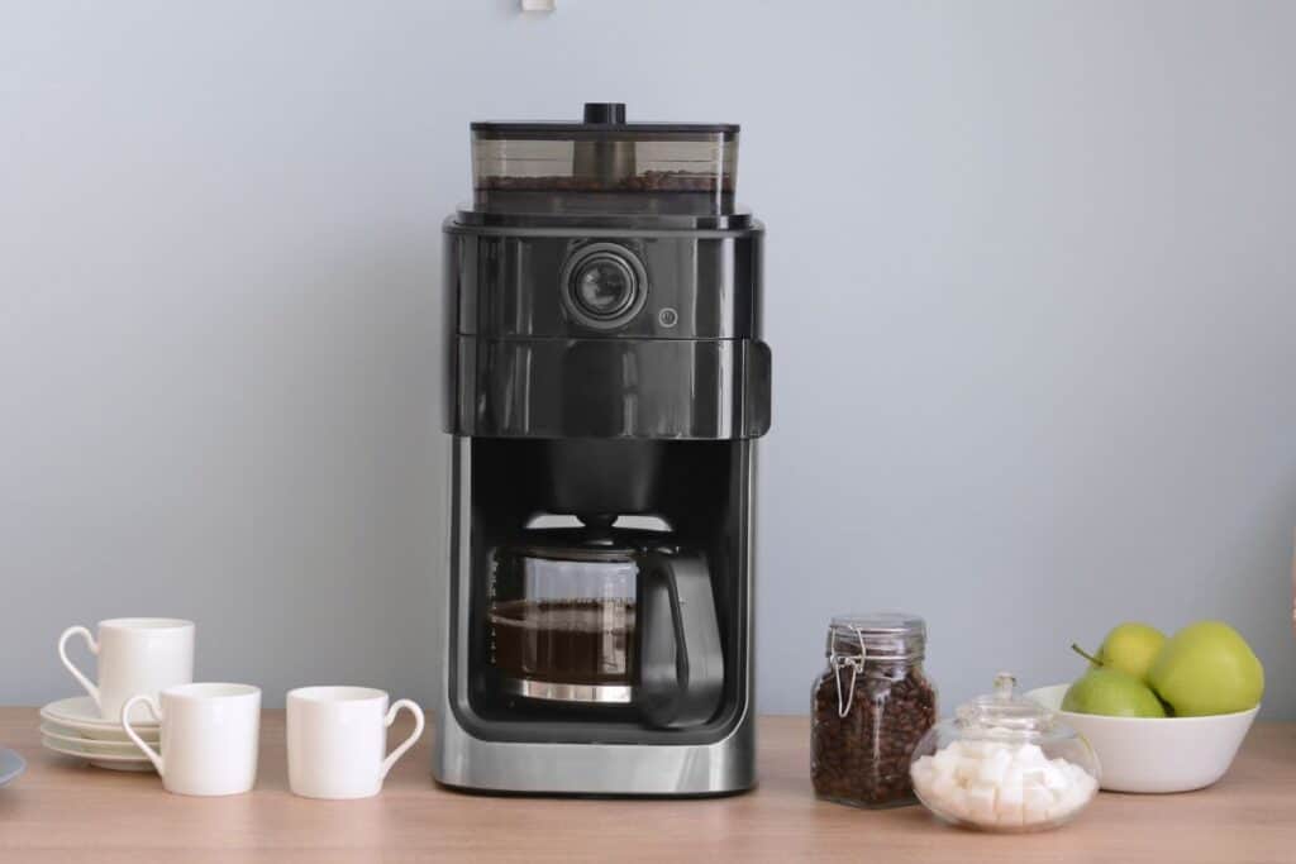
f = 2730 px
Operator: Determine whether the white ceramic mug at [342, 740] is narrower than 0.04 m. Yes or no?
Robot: No.
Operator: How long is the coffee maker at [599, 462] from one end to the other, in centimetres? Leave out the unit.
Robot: 42.2
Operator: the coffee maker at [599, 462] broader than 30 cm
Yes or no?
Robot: No.
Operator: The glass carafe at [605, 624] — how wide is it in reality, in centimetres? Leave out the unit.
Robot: 15.0
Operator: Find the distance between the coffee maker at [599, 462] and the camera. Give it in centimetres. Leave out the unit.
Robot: 170.4
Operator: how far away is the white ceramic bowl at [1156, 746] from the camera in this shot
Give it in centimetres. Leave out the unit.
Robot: 168.7
